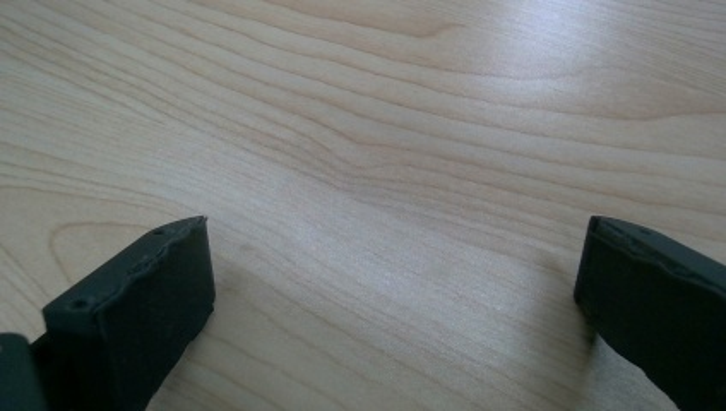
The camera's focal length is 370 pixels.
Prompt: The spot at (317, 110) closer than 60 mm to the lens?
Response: No.

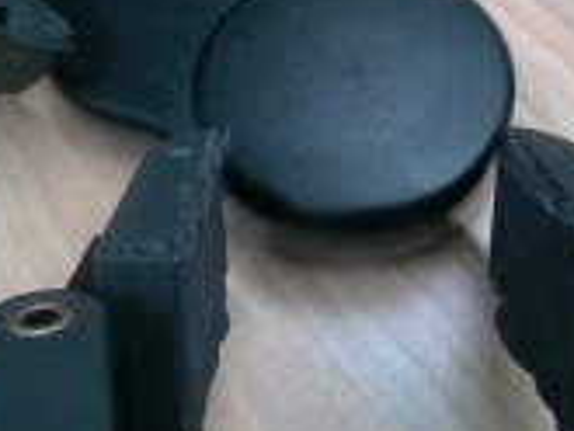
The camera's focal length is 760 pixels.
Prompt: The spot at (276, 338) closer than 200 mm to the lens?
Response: Yes.

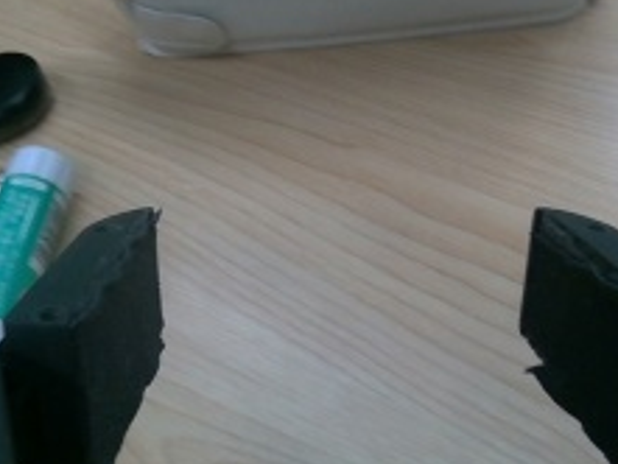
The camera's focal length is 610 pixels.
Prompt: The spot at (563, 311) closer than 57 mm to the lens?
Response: No.

